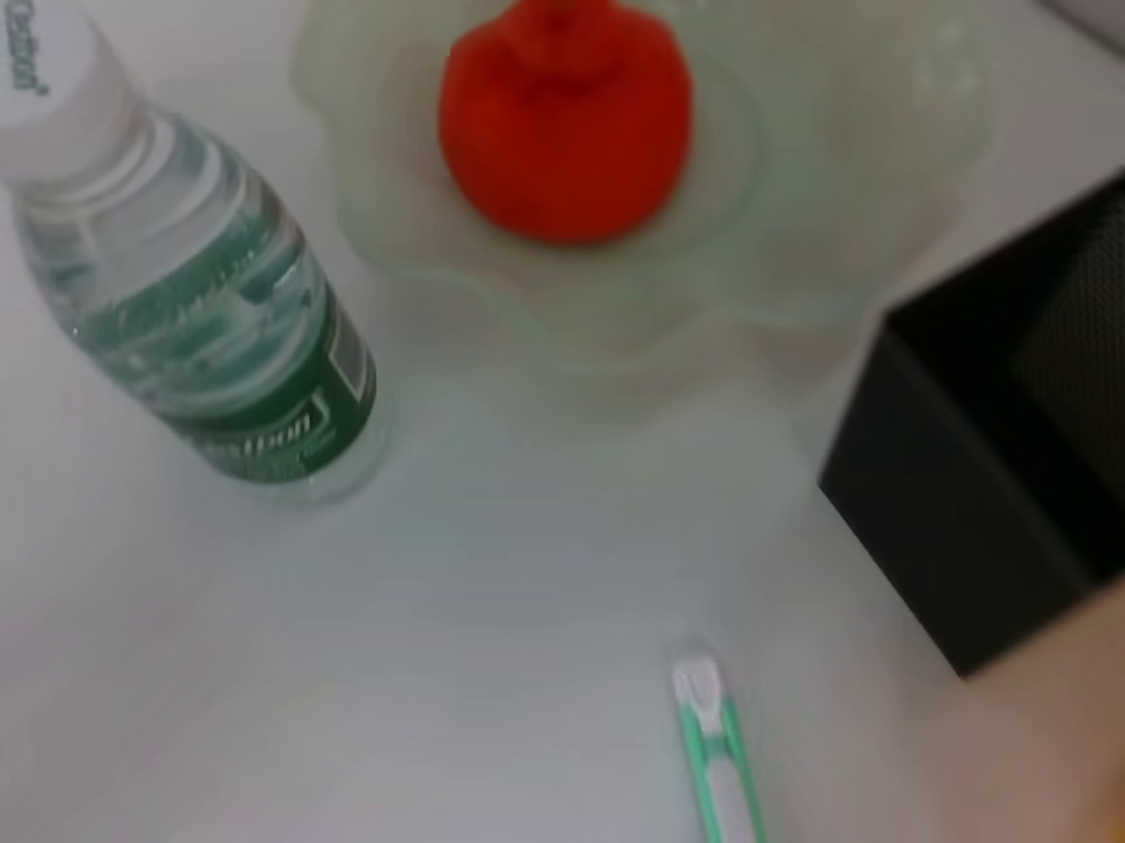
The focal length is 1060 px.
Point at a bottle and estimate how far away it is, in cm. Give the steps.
Location: (192, 350)
Opposite edges: (71, 339), (247, 163)
Apparent size = √((247 - 71)² + (339 - 163)²) = 249 px
Physical size ≈ 5.6 cm
Depth = focal length · physical size / apparent size = 1060 · 5.6 / 249 = 23.8 cm
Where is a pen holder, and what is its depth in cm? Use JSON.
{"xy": [1004, 473], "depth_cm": 21.7}
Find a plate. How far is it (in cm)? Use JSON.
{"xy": [846, 192], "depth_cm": 36.7}
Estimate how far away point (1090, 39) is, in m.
0.391
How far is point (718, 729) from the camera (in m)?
0.296
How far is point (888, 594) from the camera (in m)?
0.317
